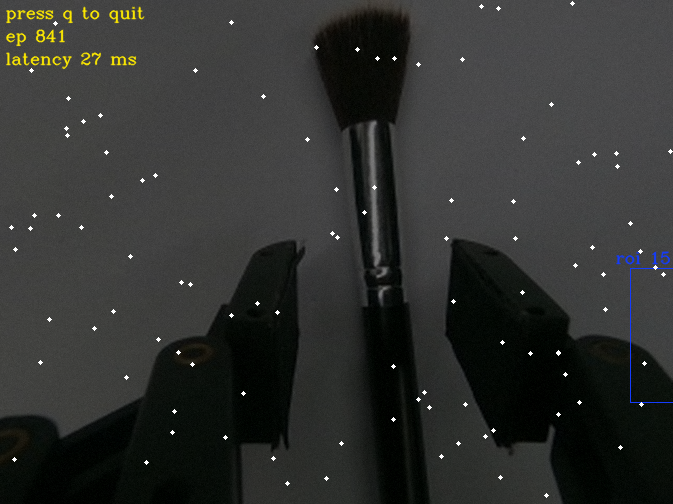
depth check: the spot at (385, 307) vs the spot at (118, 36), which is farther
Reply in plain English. The farther one is the spot at (118, 36).
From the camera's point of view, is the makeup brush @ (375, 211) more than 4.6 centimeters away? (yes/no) Yes
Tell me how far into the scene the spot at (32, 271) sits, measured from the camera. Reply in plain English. I'd estimate 12.3 centimeters.
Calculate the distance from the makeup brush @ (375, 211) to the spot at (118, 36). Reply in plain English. They're about 9.2 centimeters apart.
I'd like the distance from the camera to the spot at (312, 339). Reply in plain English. Maybe 12.1 centimeters.
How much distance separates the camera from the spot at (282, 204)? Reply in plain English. It's about 12.4 centimeters away.
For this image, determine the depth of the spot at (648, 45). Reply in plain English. It's roughly 12.7 centimeters from the lens.
